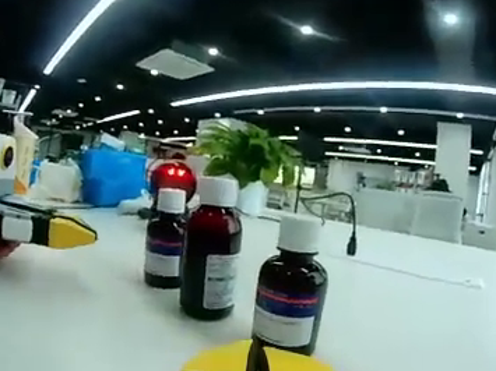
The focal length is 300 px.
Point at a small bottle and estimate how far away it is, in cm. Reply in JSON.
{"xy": [213, 248], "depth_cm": 22.5}
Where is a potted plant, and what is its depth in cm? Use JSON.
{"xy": [249, 155], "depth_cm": 94.5}
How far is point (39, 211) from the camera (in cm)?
22.8
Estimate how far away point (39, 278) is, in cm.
22.7
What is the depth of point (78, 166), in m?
0.734
